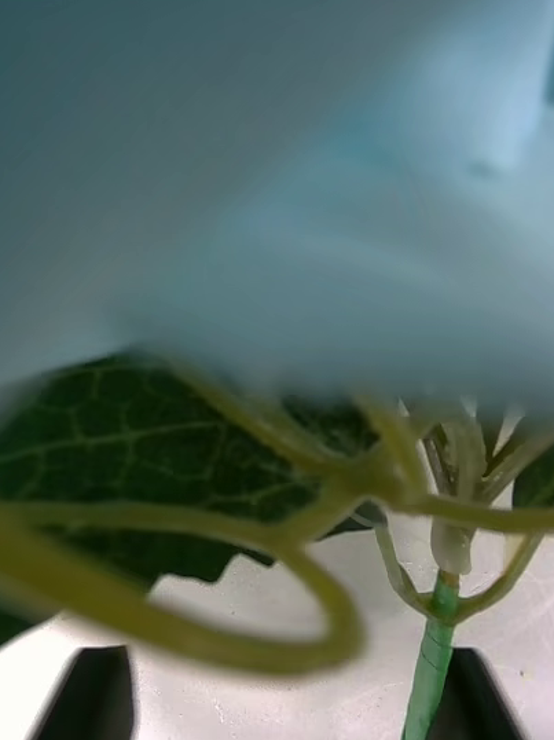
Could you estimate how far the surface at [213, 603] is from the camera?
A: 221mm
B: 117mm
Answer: B
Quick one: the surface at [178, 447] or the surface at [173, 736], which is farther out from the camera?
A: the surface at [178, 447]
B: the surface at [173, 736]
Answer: B
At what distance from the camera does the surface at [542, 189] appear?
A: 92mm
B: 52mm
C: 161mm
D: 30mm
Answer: A
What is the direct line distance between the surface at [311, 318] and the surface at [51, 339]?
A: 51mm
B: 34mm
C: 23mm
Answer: A
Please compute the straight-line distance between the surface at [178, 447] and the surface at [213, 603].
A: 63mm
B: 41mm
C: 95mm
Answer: B
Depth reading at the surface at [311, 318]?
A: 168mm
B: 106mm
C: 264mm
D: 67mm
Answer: B
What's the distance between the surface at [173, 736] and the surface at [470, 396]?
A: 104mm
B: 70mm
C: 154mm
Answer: A
